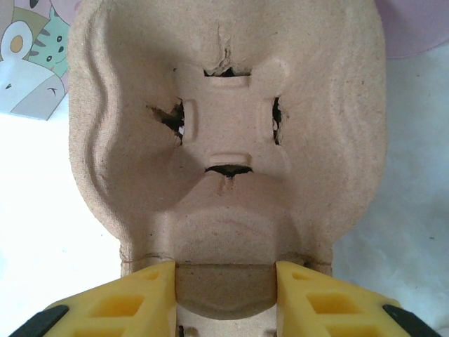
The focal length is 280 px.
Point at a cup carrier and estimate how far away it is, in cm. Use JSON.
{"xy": [224, 140], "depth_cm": 12.8}
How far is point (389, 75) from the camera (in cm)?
17.0
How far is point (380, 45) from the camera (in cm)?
9.1
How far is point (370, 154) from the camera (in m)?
0.093
